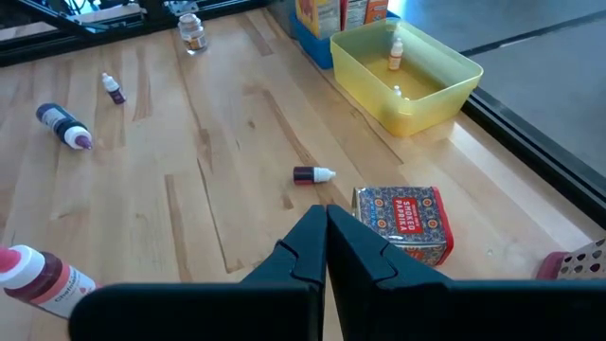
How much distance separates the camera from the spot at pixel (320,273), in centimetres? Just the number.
6.2

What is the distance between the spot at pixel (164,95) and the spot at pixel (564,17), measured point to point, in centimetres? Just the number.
290.7

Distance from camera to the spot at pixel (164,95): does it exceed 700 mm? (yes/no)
no

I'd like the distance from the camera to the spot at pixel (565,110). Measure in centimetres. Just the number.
160.0

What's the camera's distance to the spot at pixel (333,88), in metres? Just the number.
0.477

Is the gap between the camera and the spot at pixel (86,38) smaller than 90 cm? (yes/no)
yes

